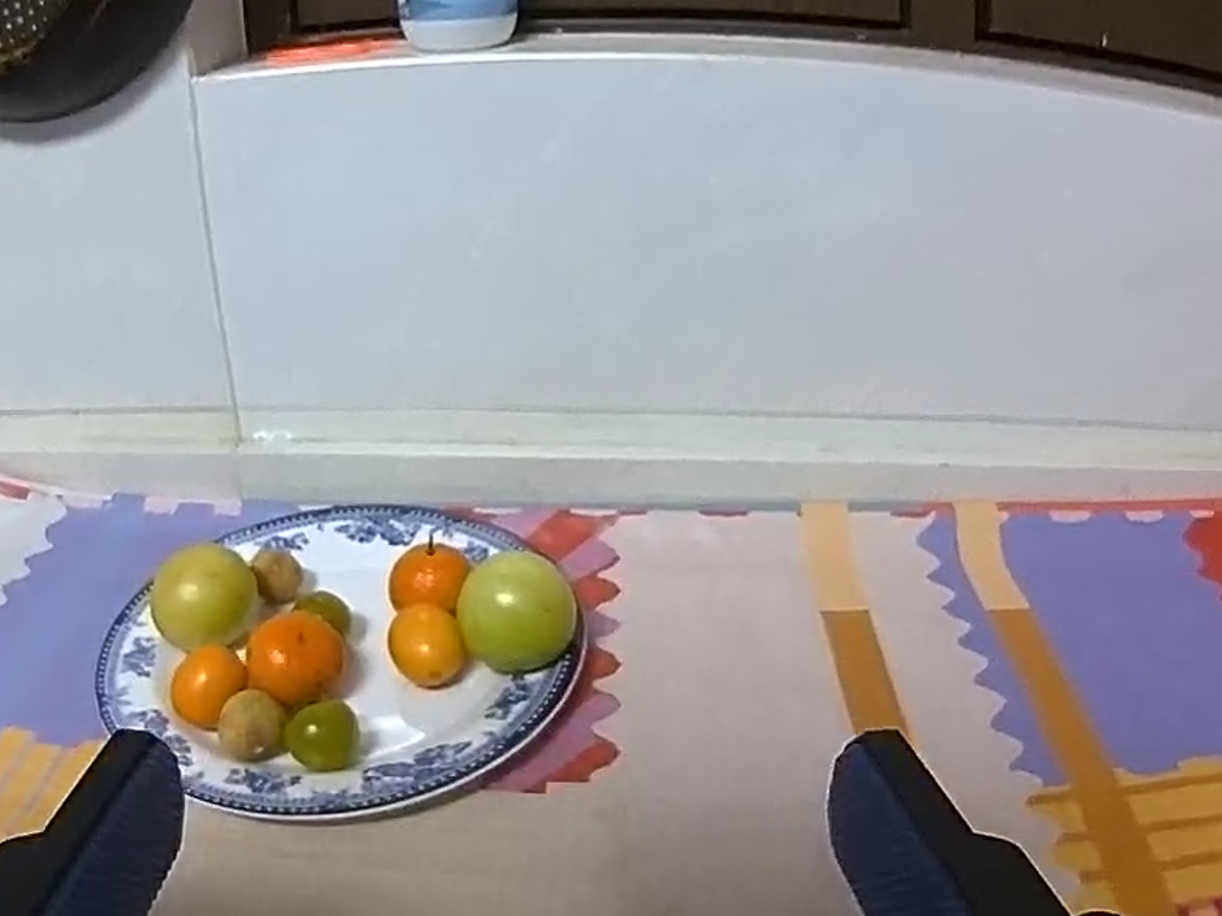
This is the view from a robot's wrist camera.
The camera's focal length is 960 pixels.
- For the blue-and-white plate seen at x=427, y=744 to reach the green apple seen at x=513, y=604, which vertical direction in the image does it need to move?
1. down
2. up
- 2.
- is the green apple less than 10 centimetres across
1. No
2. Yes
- 2.
